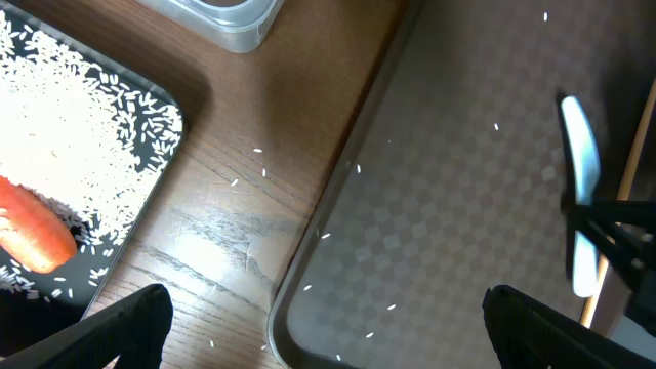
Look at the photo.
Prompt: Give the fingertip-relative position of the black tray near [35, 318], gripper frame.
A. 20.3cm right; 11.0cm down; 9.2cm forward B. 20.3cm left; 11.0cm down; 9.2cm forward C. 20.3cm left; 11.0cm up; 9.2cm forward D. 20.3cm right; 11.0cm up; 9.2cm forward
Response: B

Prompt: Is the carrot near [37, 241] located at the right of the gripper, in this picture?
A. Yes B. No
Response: B

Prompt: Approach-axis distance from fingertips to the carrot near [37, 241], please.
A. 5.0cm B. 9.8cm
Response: B

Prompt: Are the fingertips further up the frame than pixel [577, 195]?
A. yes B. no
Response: B

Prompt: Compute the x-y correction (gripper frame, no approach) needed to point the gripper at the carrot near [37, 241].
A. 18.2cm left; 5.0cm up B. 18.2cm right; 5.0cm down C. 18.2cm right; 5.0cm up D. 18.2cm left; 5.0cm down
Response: D

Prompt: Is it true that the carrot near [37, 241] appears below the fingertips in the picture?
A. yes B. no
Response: B

